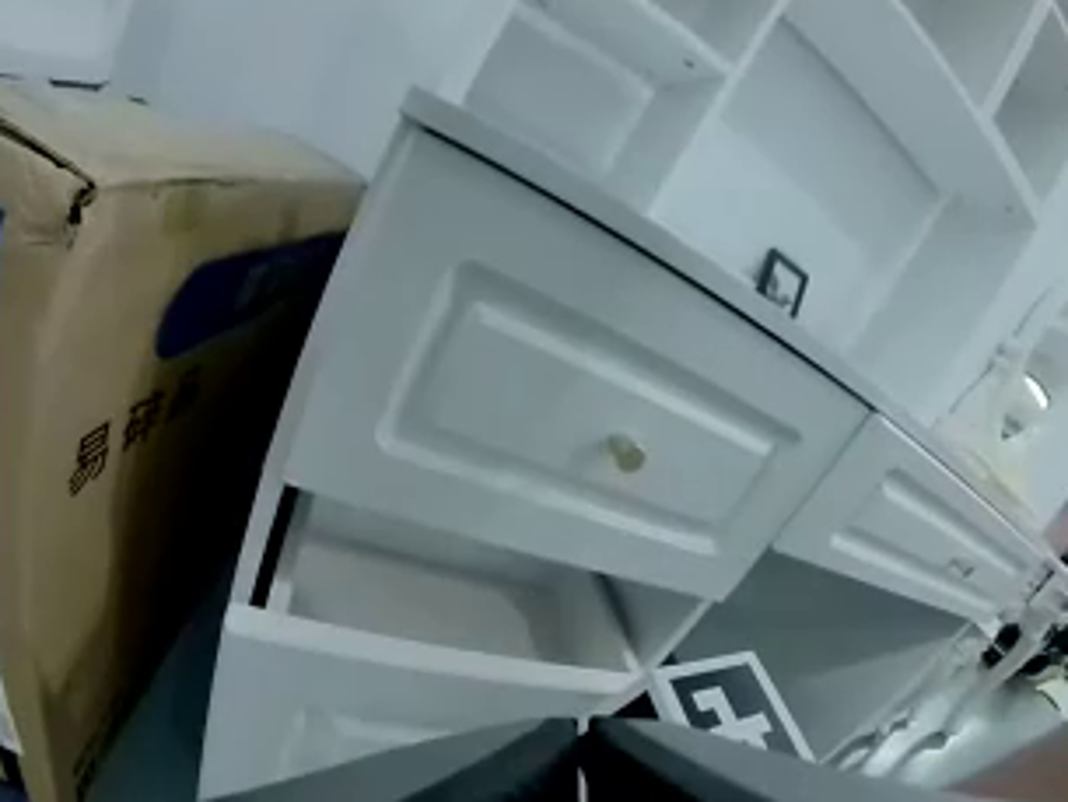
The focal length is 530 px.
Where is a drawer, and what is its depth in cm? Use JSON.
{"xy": [509, 379], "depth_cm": 31.3}
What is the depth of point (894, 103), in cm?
80.4
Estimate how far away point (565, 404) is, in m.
0.332
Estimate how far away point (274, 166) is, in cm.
35.7
